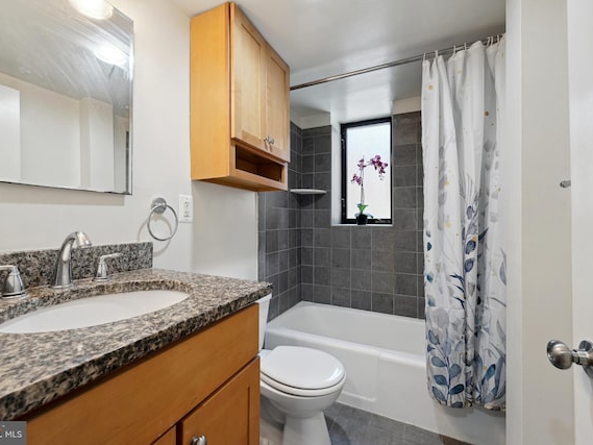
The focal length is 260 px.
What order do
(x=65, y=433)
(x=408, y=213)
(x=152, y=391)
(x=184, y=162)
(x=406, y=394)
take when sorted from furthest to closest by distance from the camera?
(x=408, y=213), (x=406, y=394), (x=184, y=162), (x=152, y=391), (x=65, y=433)

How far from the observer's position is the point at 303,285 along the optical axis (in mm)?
2610

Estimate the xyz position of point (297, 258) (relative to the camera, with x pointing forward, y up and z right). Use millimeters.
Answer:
(2566, -355, 5)

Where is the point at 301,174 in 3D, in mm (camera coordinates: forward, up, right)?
(2577, 469, 45)

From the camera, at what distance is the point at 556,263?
3.11ft

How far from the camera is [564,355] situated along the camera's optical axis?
475 millimetres

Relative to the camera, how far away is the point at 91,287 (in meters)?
0.75

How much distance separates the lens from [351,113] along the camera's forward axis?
2416 millimetres

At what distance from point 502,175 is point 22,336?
1771 millimetres

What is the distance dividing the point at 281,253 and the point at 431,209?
1.23m

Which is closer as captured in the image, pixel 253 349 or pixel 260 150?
pixel 253 349

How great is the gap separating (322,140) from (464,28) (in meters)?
1.30

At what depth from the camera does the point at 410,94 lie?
2.12m

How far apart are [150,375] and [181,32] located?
1434 millimetres

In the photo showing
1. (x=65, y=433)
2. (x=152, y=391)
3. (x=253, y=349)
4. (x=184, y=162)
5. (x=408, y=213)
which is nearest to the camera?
(x=65, y=433)

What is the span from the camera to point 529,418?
3.23ft

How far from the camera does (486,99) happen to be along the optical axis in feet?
4.73

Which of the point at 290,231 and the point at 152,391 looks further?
the point at 290,231

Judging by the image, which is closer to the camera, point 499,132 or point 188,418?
point 188,418

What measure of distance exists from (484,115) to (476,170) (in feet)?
0.96

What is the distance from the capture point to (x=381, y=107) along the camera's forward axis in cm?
229

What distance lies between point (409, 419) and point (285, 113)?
1.94 m

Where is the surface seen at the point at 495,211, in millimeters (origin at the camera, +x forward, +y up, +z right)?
(1363, 58, 1000)
